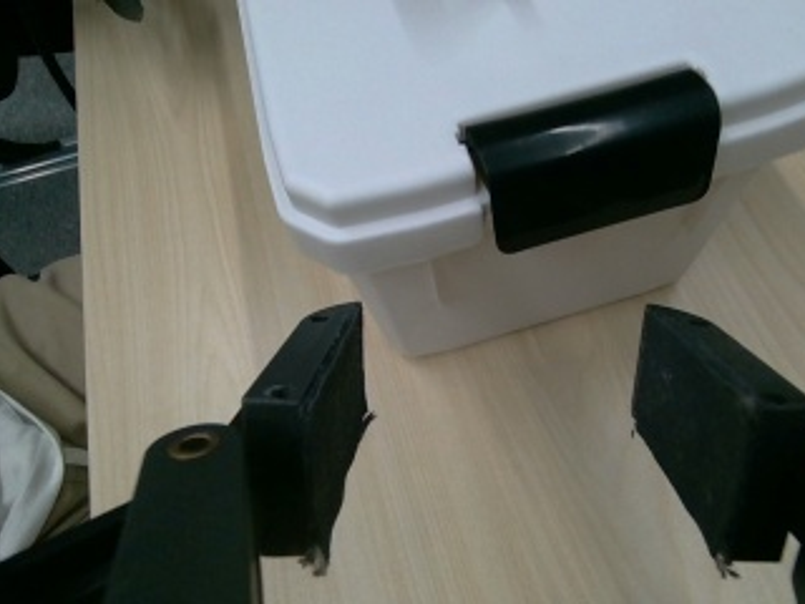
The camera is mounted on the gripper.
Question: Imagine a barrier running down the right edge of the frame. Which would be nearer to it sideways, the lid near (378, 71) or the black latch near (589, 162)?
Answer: The black latch.

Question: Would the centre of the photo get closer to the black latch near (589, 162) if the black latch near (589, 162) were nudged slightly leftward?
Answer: Yes.

